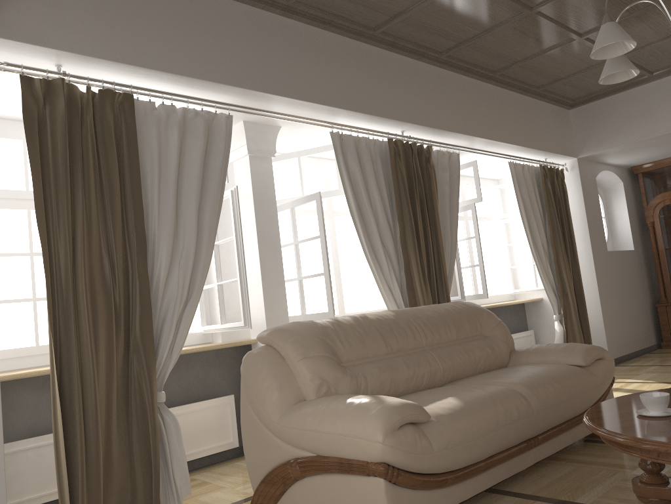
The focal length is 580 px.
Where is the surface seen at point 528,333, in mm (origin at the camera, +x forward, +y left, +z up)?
(6733, -2236, -938)

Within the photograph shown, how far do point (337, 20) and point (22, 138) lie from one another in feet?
7.05

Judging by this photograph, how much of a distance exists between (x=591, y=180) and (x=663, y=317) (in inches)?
79.3

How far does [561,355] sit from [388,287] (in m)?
1.33

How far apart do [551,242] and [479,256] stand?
3.33 feet

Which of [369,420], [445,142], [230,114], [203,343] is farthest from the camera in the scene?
[445,142]

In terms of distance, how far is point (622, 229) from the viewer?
7.31 m

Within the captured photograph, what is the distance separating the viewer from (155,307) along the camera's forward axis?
3.11m

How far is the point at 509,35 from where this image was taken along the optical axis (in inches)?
179

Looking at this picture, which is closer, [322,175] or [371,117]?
[371,117]

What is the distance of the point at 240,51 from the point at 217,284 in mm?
1494

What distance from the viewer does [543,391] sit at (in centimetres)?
294

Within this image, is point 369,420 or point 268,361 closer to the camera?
point 369,420

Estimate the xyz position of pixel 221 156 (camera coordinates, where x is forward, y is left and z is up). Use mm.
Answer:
(3480, 681, 571)

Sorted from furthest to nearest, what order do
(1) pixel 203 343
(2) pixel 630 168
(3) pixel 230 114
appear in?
(2) pixel 630 168 → (1) pixel 203 343 → (3) pixel 230 114

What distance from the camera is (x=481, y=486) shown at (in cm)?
253

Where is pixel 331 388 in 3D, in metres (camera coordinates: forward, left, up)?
(2.71, 0.02, -0.63)

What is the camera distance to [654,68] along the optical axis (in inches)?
223

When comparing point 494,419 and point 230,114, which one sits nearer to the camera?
point 494,419

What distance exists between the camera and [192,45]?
3268 millimetres

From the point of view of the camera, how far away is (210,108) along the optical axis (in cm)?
372

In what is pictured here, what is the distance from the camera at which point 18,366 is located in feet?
11.0

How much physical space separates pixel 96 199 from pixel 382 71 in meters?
2.41
